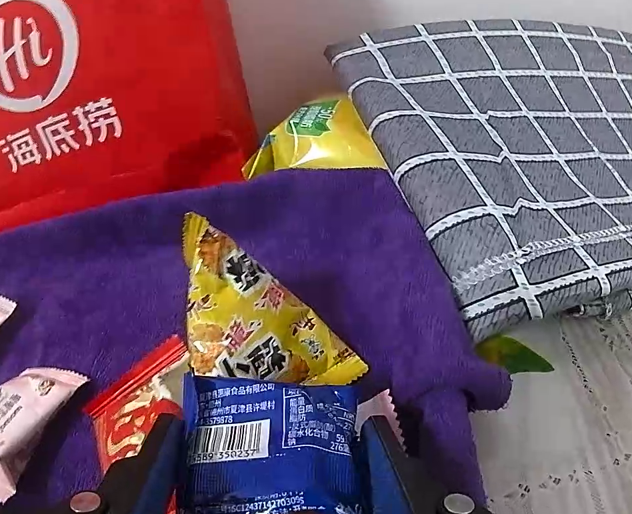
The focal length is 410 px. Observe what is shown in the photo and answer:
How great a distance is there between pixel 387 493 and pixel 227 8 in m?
0.307

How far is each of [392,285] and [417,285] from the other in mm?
13

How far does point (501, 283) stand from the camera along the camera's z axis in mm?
162

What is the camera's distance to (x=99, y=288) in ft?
0.737

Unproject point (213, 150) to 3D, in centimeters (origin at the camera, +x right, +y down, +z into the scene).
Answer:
(-6.1, -6.6, 24.1)

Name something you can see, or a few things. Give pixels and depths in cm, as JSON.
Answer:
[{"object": "purple towel", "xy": [105, 265], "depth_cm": 24.0}, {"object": "yellow packet", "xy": [251, 311], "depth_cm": 14.8}, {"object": "dark blue snack packet", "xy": [275, 453], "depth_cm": 9.8}, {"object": "folded grey checked cloth", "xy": [551, 158], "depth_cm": 22.1}]

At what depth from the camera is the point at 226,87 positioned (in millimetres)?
226

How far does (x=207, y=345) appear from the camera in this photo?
5.51 inches

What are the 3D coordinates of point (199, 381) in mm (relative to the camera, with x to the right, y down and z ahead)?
(-35, 37, 115)

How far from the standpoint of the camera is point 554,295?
15.5 cm

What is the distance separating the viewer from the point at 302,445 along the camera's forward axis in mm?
100

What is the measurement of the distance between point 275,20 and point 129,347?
10.38 inches

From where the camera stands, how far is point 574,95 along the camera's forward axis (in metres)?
0.253

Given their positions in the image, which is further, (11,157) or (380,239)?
(11,157)

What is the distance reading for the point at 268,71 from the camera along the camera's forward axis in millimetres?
314

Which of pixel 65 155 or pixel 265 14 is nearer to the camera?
pixel 65 155

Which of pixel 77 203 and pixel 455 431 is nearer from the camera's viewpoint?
pixel 455 431

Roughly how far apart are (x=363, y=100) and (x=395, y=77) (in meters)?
0.037
